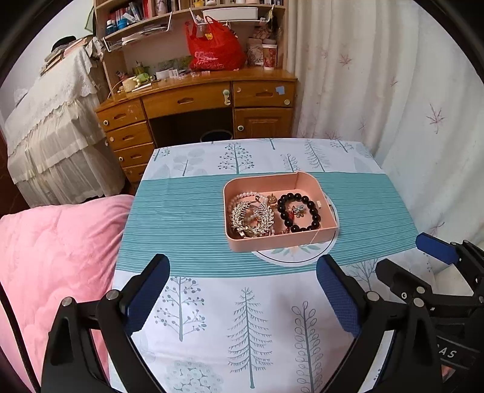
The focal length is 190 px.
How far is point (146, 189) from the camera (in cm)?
40.0
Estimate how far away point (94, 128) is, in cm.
86.4
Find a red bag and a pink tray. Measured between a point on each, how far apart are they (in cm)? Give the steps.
Red bag: at (222, 52), depth: about 75.5 cm
Pink tray: at (303, 183), depth: about 36.4 cm
Offset across the image: about 81.5 cm
Depth offset = 75.5 - 36.4 = 39.1 cm
Distance = sqrt(offset across the image^2 + depth offset^2) = sqrt(81.5^2 + 39.1^2) = 90.4 cm
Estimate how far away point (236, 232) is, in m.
0.300
